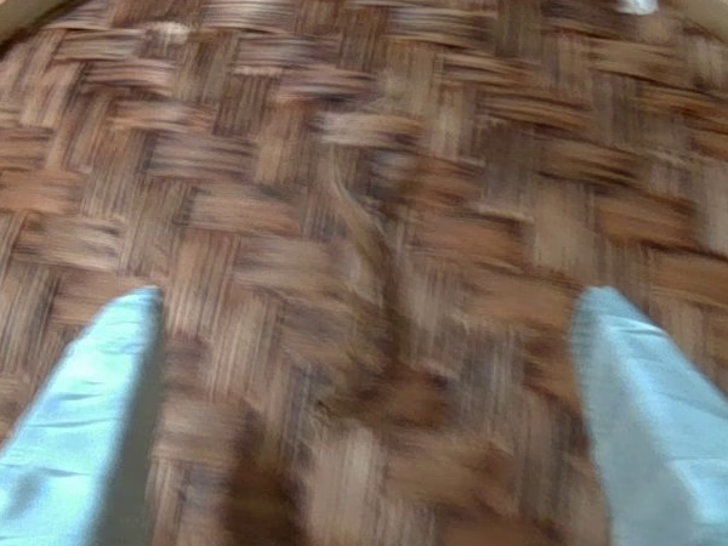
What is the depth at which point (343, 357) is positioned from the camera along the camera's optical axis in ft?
0.573

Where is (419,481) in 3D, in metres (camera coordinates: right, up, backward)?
(0.011, -0.044, -0.163)

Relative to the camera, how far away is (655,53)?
8.19 inches

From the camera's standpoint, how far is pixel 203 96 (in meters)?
0.205

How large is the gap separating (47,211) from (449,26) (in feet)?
0.377

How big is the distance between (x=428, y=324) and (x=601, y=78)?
0.080 metres

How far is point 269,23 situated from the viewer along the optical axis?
21.4 cm

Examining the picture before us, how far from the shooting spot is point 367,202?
0.622 feet

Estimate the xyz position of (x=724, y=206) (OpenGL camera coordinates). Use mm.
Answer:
(83, 15, -188)

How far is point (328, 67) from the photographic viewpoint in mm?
207

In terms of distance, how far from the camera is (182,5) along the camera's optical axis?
0.218 meters

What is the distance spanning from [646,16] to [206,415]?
153mm

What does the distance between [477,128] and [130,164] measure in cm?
8.8

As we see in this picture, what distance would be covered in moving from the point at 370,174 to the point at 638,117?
0.221 ft

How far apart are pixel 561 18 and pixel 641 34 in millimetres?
21

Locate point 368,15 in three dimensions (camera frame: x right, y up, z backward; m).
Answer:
(0.001, 0.069, -0.214)

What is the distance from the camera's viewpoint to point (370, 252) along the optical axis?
18.4 centimetres

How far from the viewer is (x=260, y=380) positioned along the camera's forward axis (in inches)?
6.82
